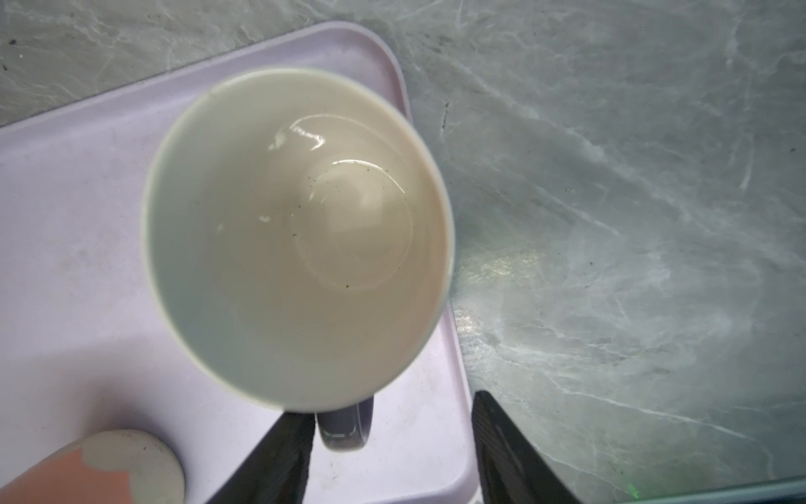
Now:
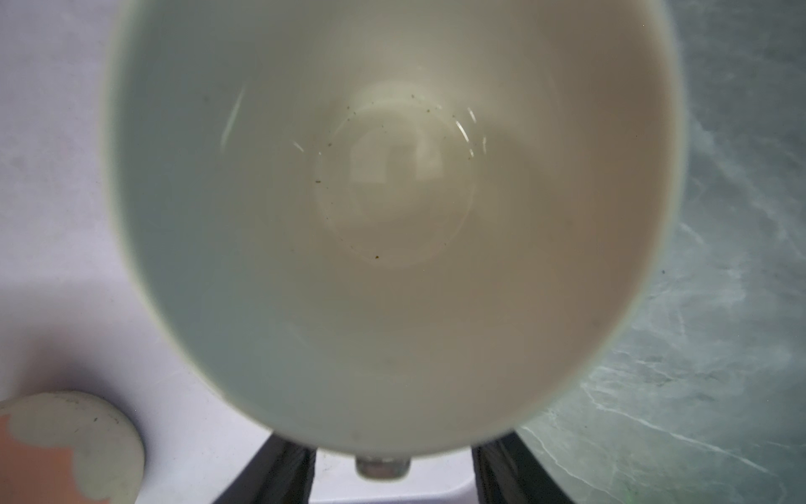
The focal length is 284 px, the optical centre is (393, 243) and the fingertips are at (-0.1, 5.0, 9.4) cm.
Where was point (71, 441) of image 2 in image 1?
[127, 466]
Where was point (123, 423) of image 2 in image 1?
[166, 452]
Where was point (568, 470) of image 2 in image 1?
[552, 456]
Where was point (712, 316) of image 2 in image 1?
[646, 296]
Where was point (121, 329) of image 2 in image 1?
[160, 372]
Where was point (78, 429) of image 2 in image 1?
[132, 456]
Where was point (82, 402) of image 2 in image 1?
[134, 436]
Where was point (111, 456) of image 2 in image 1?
[158, 477]
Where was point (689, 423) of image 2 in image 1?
[653, 397]
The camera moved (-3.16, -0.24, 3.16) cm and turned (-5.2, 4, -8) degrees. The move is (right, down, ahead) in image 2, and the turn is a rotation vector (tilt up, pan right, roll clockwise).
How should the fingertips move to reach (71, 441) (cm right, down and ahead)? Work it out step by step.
Match in image 1: (127, 466)
Lens distortion: small, but non-square pixels can throw off triangulation
Depth by eye ~ 12.7 cm
Right of the camera ~ -14.4 cm
Down from the camera ~ 8.4 cm
Offset = (right, down, depth) - fingertips = (-14.4, 8.4, 12.7) - (-0.1, 5.0, 9.4) = (-14.3, 3.4, 3.3) cm
Would closing now pinch that exact spot? no
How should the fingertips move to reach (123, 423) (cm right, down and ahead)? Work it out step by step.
Match in image 1: (166, 452)
Lens distortion: small, but non-square pixels can throw off triangulation
Depth by eye ~ 15.0 cm
Right of the camera ~ -14.3 cm
Down from the camera ~ 9.0 cm
Offset = (right, down, depth) - fingertips = (-14.3, 9.0, 15.0) - (-0.1, 5.0, 9.4) = (-14.2, 4.0, 5.6) cm
Would closing now pinch that exact spot? no
